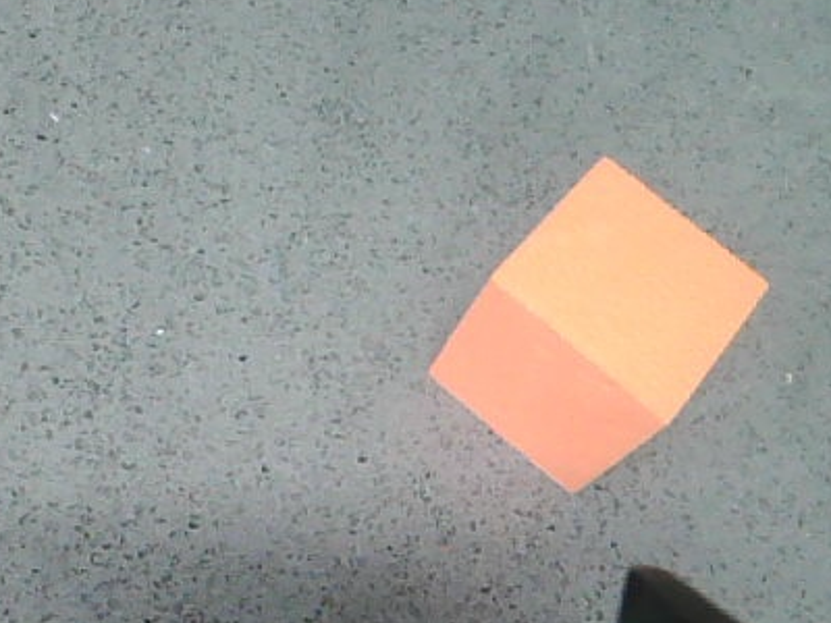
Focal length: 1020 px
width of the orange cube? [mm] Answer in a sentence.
The estimated width of the orange cube is 60 millimetres.
